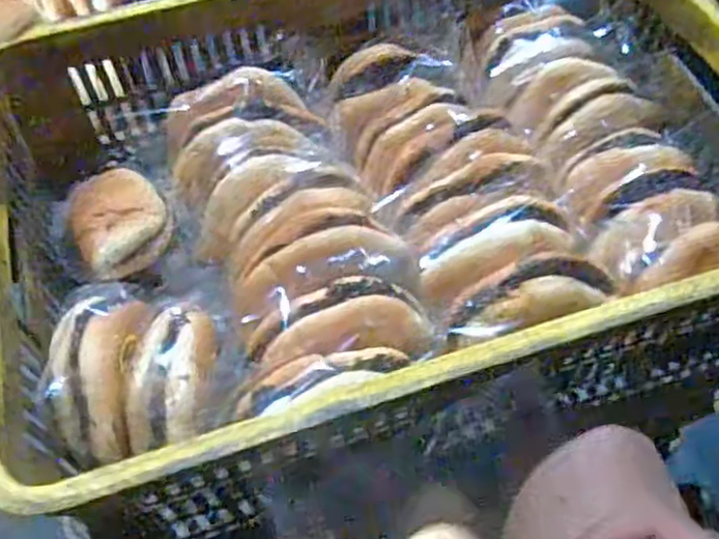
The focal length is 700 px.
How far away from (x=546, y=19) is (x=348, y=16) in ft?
0.628

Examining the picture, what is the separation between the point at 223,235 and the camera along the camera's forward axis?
0.605 meters

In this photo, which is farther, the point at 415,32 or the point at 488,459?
the point at 415,32

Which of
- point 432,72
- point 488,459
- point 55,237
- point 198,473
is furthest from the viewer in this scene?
point 432,72

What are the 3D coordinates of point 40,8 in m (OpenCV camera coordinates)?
(-0.484, -0.396, 1.069)

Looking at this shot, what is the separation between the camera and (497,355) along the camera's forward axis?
1.381 feet

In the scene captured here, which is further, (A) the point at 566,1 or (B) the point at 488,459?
(A) the point at 566,1

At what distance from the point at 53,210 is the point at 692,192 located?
53.1 cm

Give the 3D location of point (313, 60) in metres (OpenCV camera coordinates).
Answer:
(-0.045, -0.205, 0.692)

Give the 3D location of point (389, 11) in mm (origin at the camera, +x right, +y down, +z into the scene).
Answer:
(29, -256, 700)

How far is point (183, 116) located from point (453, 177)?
0.252m

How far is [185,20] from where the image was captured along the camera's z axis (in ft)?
2.105

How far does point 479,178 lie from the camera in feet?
1.869

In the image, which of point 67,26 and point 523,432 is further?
point 67,26

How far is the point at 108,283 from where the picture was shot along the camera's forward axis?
549 millimetres

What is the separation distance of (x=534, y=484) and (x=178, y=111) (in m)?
0.442

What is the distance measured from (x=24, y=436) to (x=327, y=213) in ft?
0.866

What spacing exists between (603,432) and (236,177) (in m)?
0.345

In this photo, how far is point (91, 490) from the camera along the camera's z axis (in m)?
0.388

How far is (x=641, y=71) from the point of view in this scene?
65.6cm

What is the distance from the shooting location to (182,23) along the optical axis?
64.2 cm

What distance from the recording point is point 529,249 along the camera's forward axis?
0.539m

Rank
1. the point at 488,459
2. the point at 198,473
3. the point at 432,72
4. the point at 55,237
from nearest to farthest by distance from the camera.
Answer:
the point at 198,473 → the point at 488,459 → the point at 55,237 → the point at 432,72
